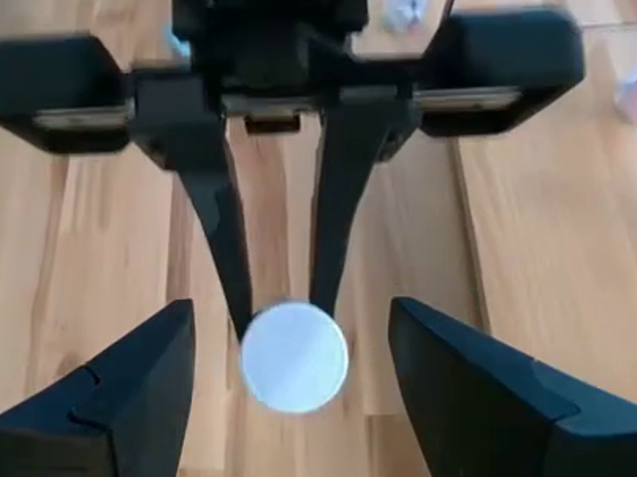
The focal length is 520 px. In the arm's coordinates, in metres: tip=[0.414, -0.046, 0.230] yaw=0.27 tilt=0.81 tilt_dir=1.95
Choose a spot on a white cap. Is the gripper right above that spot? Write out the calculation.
White cap: at (293, 351)
Spot straight below the gripper: (303, 334)
Gap right in the picture ≈ -0.002 m
Gap up in the picture ≈ -0.005 m
Picture right, in the arm's axes = (cos(yaw), sin(yaw)) = (cos(0.27), sin(0.27)) = (0.964, 0.267)
Picture up, in the arm's axes = (-sin(yaw), cos(yaw)) = (-0.267, 0.964)
Move = gap right × picture right + gap up × picture up = -0.002 × (0.964, 0.267) + (-0.005) × (-0.267, 0.964) = (-0.001, -0.005) m
Target = tip + move = (0.414, -0.046) + (-0.001, -0.005) = (0.413, -0.051) m
Distance to move = √((-0.001)² + (-0.005)²) = 0.005 m
Lined up (within 0.02 m)? 0.005 < 0.02, so yes
